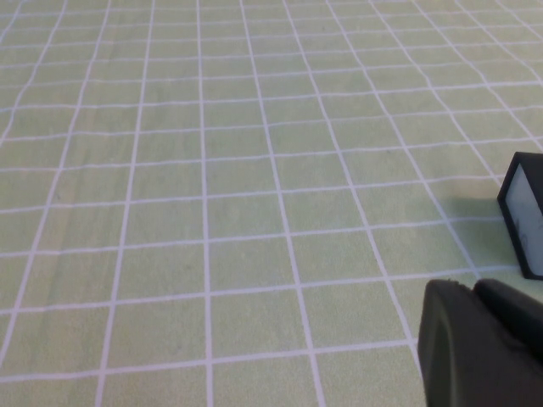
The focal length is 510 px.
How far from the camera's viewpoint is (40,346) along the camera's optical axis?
0.246 metres

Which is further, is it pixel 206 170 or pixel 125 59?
pixel 125 59

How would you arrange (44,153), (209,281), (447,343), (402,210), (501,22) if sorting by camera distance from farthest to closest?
(501,22), (44,153), (402,210), (209,281), (447,343)

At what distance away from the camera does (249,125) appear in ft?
1.262

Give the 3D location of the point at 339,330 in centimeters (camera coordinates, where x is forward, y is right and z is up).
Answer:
(25.0, 3.5, -5.9)

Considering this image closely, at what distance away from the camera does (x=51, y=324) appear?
0.837ft

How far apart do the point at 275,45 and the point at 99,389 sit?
356mm

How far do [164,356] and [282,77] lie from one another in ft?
0.904

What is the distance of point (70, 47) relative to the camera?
47.8 cm

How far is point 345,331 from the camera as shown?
249 millimetres

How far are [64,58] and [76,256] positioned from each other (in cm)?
24.7

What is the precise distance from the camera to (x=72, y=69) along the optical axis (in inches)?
17.56

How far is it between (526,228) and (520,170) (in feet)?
0.108

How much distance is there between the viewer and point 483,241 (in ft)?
0.964

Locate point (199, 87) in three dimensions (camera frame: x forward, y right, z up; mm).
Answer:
(426, -57, 102)

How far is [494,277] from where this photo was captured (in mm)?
274

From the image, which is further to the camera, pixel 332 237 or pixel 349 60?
pixel 349 60

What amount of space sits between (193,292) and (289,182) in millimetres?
105

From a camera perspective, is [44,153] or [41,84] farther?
[41,84]

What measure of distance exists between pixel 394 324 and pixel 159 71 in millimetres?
304

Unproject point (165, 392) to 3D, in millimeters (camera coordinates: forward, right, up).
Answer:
(228, -45, -80)

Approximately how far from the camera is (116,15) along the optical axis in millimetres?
531

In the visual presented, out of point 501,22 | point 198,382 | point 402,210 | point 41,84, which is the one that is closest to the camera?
point 198,382
